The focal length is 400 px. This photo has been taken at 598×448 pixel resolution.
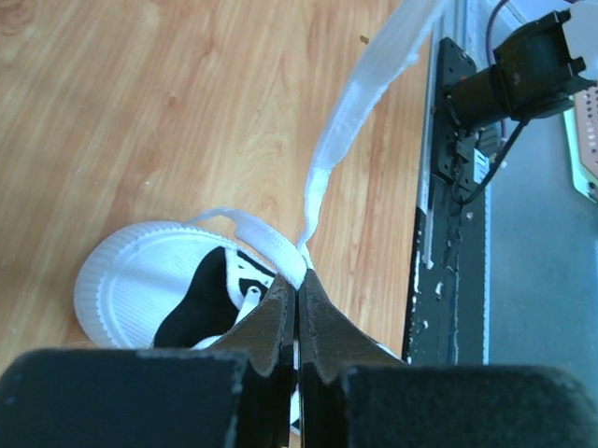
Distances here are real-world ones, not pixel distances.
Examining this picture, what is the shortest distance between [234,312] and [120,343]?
0.203 feet

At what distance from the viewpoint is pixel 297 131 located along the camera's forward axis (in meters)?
0.349

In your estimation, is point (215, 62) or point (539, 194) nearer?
point (215, 62)

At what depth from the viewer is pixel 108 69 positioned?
26.4 centimetres

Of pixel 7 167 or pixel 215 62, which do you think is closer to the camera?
pixel 7 167

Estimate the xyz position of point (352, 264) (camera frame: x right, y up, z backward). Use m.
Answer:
(0.047, -0.036, -0.356)

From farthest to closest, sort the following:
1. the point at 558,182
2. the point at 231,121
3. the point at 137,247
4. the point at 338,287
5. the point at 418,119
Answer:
the point at 558,182 → the point at 418,119 → the point at 338,287 → the point at 231,121 → the point at 137,247

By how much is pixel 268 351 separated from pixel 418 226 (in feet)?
1.217

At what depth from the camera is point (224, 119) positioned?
1.013ft

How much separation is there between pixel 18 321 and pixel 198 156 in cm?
14.8

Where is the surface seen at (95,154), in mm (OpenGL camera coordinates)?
(-125, 43, -249)

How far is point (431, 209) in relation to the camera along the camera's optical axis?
0.440 metres

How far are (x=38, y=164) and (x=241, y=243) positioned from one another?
134mm

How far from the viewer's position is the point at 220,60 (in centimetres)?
31.7

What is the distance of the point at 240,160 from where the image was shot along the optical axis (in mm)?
310

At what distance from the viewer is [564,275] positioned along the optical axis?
0.602 m

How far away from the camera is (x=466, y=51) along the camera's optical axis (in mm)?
549

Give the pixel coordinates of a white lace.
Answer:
[346, 117]
